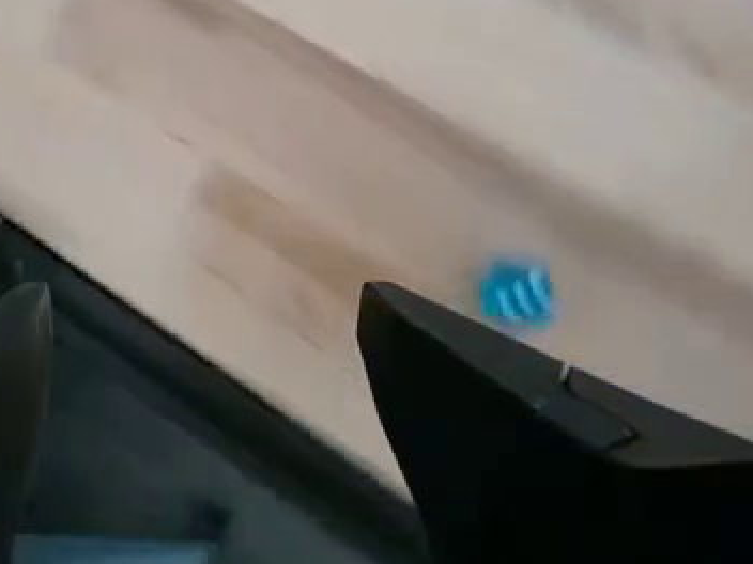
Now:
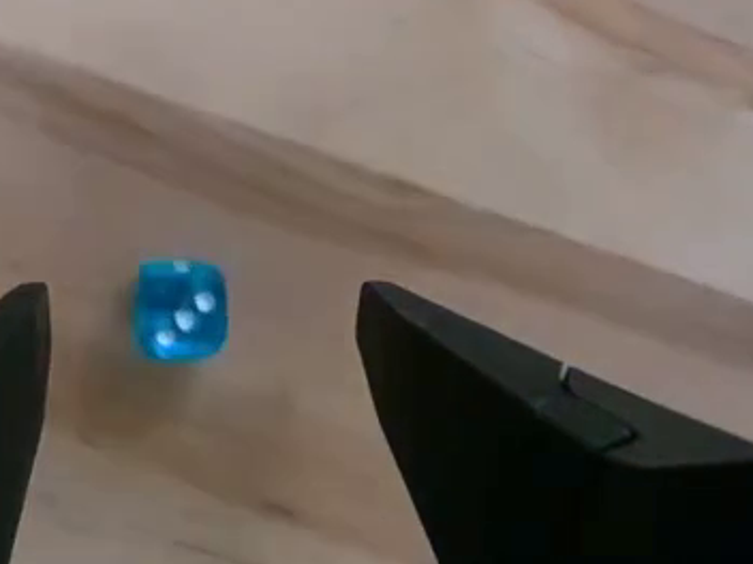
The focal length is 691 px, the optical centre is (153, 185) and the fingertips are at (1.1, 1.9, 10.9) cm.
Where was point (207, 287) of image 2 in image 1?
[544, 281]
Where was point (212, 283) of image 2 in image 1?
[549, 280]
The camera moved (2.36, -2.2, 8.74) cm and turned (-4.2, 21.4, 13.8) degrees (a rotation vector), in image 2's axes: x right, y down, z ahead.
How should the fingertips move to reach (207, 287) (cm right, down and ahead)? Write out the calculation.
Match in image 1: (544, 281)
Lens distortion: small
With the camera's turn undone = (544, 281) rotated by (4.2, -21.4, -13.8) degrees = (257, 166)
Shift in y = 166 - 287 = -121 px
Pixels from centre = 166 - 185 = -19 px
Depth = (focal length · move down - pixels from centre · move ahead) / shift = (691 · (-2.2) - (-19) · 8.74) / (-121) = (-1520.2 - (-166.06)) / (-121) = -1354.14 / (-121) = 11.2 cm
Right of the camera = (x - centre x) · depth / focal length = (207 - 153) · 11.2 / 691 = 0.9 cm
Down from the camera = (y - centre y) · depth / focal length = (287 - 185) · 11.2 / 691 = 1.7 cm
Offset = (right, down, depth) - fingertips = (0.9, 1.7, 11.2) - (1.1, 1.9, 10.9) = (-0.2, -0.2, 0.3) cm
Between the fingers? yes
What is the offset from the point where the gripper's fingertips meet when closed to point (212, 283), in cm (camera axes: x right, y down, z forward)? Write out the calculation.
Match in image 1: (549, 280)
Lens distortion: small
With the camera's turn undone = (549, 280) rotated by (4.2, -21.4, -13.8) degrees = (260, 164)
Shift in y = 164 - 283 = -119 px
Pixels from centre = 164 - 185 = -21 px
Depth = (focal length · move down - pixels from centre · move ahead) / shift = (691 · (-2.2) - (-21) · 8.74) / (-119) = (-1520.2 - (-183.54)) / (-119) = -1336.66 / (-119) = 11.2 cm
Right of the camera = (x - centre x) · depth / focal length = (212 - 153) · 11.2 / 691 = 1.0 cm
Down from the camera = (y - centre y) · depth / focal length = (283 - 185) · 11.2 / 691 = 1.6 cm
Offset = (right, down, depth) - fingertips = (1.0, 1.6, 11.2) - (1.1, 1.9, 10.9) = (-0.1, -0.3, 0.3) cm
Between the fingers? yes
